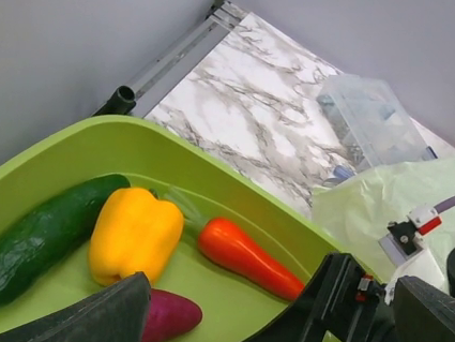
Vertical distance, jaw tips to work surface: 26.0 centimetres
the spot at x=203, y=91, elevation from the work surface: 0.0 centimetres
